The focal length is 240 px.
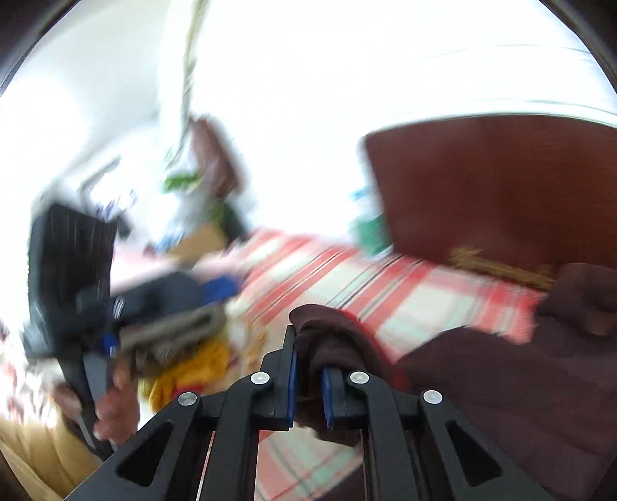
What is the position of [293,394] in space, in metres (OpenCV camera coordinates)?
(-0.005, 0.044, 0.074)

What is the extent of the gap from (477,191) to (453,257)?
0.495 ft

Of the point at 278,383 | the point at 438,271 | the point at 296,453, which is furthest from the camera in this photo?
the point at 438,271

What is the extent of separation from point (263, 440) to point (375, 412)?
301 mm

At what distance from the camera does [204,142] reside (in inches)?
32.29

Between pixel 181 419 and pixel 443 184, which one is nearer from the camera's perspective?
pixel 181 419

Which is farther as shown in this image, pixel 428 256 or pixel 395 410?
pixel 428 256

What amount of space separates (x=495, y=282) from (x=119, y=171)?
107.43 inches

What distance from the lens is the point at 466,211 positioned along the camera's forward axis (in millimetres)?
309

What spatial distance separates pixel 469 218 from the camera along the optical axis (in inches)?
12.29

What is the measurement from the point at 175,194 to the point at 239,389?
135.9 cm

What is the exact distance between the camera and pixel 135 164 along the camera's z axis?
1722 millimetres

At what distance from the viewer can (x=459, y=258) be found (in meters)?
0.375

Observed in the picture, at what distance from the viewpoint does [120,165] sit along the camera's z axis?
5.383 feet

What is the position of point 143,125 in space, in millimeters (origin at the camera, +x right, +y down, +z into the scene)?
(-1644, -1404, 1633)

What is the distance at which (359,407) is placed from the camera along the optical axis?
6.6 cm

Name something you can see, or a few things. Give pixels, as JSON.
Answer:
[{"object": "maroon garment", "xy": [332, 332]}]

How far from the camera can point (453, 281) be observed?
383mm
